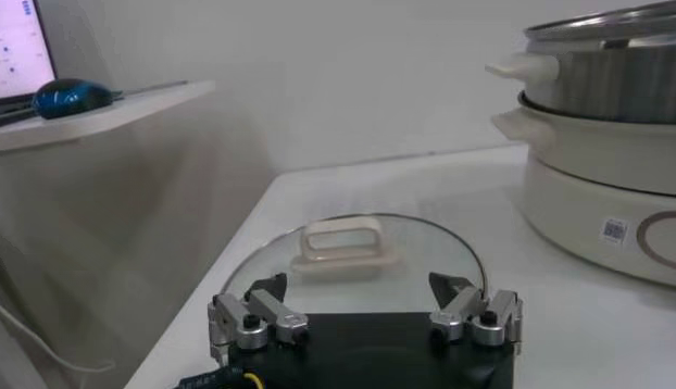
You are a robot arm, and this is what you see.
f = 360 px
Need depth of the cover seen at x=348, y=259 from the camera.
14.5in
Does the spot at pixel x=378, y=279 lie farther from the camera than the spot at pixel x=283, y=84? Write 1 for yes and 0 for no.
0
Which has the larger depth value, the spot at pixel x=85, y=353 or the spot at pixel x=528, y=173?
the spot at pixel x=85, y=353
distance from the spot at pixel x=528, y=173 to the cover seen at x=348, y=259?
9.2in
what is the distance from camera to the spot at pixel x=102, y=285 minus the distance to the spot at pixel x=222, y=155
6.8in
Give the depth of the spot at pixel x=51, y=241 relative to the camera.
34.9in
